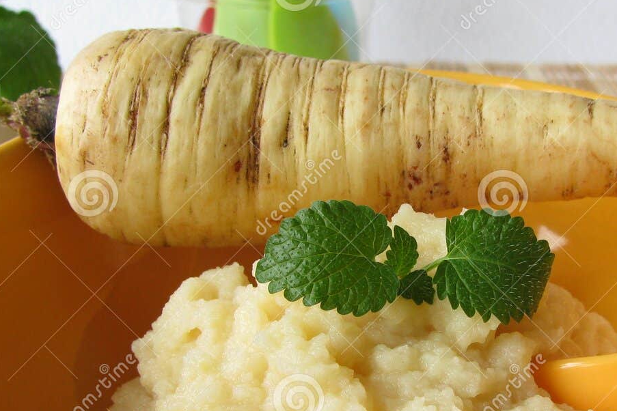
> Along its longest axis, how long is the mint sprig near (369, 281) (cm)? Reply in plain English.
The longest side of the mint sprig near (369, 281) is approximately 4.4 centimetres.
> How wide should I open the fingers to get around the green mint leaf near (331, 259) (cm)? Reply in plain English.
A grasp on the green mint leaf near (331, 259) requires a jaw opening of about 1.6 centimetres.
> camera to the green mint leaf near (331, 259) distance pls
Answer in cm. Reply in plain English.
The green mint leaf near (331, 259) has a depth from the camera of 23.4 centimetres.
